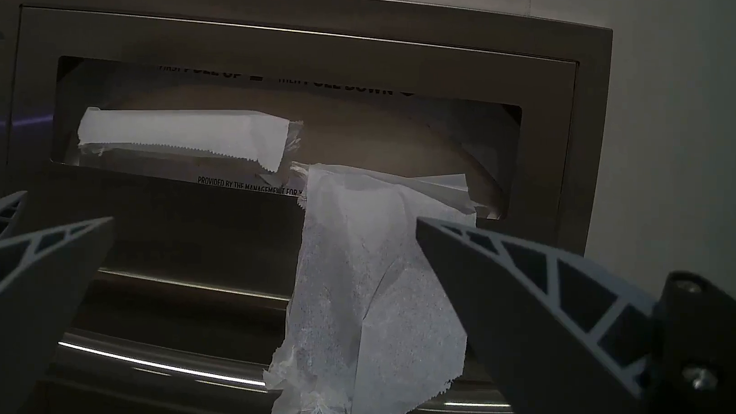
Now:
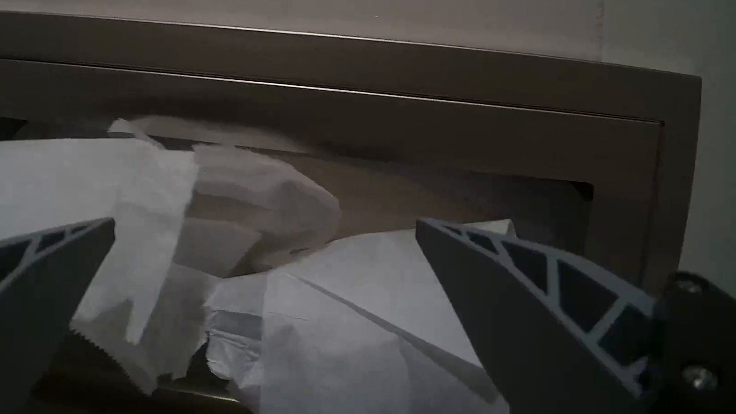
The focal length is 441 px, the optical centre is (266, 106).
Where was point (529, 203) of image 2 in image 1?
[479, 127]
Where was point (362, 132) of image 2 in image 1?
[345, 66]
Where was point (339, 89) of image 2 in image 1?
[328, 34]
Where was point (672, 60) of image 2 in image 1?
[589, 18]
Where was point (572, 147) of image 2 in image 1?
[504, 79]
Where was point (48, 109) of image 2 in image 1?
[103, 49]
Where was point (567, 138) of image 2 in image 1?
[500, 73]
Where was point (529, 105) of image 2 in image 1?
[471, 47]
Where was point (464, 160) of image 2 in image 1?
[421, 88]
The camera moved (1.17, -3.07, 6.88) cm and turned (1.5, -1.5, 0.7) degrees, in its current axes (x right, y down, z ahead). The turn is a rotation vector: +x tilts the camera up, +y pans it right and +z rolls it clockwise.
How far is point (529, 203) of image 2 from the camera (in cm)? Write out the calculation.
Match in image 1: (479, 127)
Lens distortion: too large to triangulate
Depth by eye ≈ 21.5 cm
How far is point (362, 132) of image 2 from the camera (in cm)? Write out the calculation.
Match in image 1: (345, 66)
Lens distortion: small
Without the rotation = (345, 66) rotated by (-1.5, 1.5, -0.7) degrees = (356, 76)
Disparity in y = 76 − 132 = -56 px
Pixels from centre = 76 − 106 = -30 px
Depth = (focal length × move down − pixels from centre × move ahead) ÷ disparity = (441 × (-3.07) − (-30) × 6.88) ÷ (-56) = (-1353.87 − (-206.4)) ÷ (-56) = -1147.47 ÷ (-56) = 20.5 cm
